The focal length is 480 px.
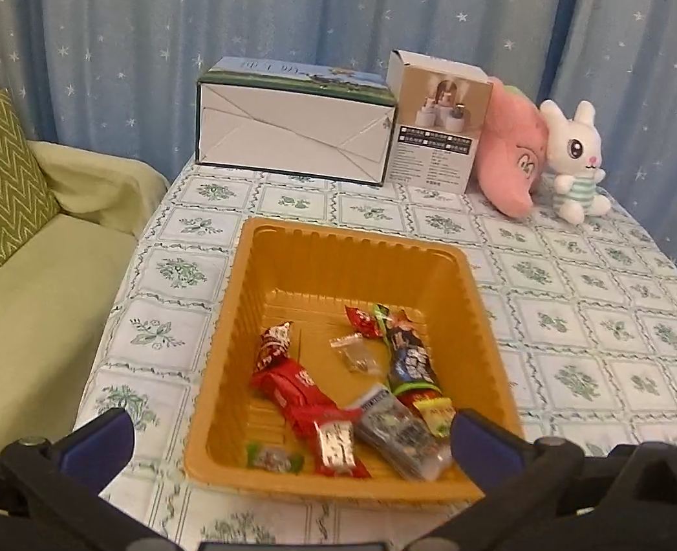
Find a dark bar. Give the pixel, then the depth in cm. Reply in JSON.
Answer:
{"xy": [410, 366], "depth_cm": 40.1}

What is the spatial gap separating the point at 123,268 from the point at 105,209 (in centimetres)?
20.3

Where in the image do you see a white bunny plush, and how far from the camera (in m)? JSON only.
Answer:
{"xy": [575, 158], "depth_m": 0.665}

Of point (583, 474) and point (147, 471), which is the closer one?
point (583, 474)

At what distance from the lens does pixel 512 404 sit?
31.9 centimetres

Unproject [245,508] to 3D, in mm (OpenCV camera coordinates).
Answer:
(-60, 155, 291)

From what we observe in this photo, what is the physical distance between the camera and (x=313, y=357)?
0.412 m

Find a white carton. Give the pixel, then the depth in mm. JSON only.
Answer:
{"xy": [297, 129], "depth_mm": 646}

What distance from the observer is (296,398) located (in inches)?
13.51

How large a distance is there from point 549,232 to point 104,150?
3.650ft

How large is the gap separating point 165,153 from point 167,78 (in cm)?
20.4

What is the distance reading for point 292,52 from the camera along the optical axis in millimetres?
928

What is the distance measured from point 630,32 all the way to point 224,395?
0.929 metres

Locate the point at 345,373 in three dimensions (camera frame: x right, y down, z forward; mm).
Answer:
(7, 83, 403)

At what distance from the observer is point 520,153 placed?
697 mm

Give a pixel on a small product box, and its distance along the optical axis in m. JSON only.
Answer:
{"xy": [436, 129], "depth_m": 0.669}

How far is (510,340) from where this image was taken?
0.474 m

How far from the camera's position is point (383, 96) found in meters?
0.655

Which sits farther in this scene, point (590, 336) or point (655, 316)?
point (655, 316)

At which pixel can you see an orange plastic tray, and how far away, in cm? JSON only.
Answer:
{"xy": [345, 256], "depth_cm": 46.2}

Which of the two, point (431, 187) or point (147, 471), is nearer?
point (147, 471)

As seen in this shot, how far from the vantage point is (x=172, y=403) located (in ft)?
1.134

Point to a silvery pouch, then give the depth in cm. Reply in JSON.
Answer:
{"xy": [394, 430], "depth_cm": 33.5}
